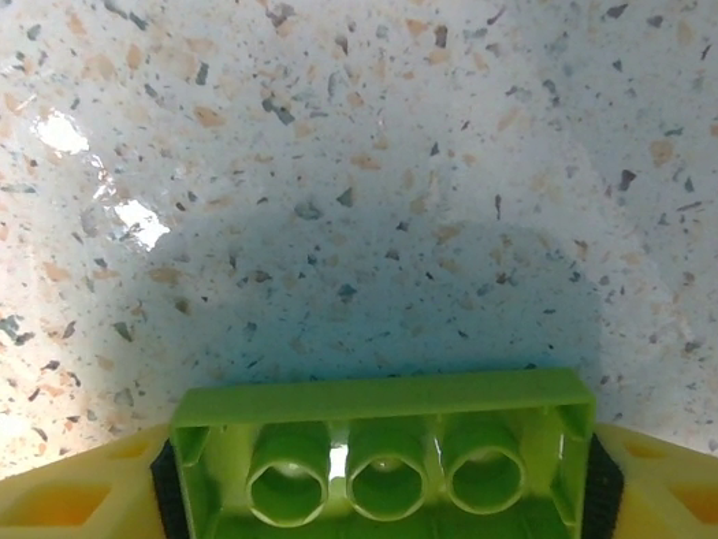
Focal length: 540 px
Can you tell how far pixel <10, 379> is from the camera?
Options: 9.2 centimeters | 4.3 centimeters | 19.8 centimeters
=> 9.2 centimeters
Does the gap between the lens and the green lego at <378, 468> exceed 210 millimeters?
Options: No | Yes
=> No
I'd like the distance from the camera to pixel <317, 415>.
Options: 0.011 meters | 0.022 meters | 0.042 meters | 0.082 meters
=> 0.082 meters
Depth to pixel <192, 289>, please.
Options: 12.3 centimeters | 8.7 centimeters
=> 8.7 centimeters
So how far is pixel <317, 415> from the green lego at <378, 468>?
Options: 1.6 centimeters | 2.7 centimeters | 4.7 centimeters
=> 1.6 centimeters
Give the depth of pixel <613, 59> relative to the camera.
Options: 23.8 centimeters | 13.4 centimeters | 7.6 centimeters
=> 7.6 centimeters
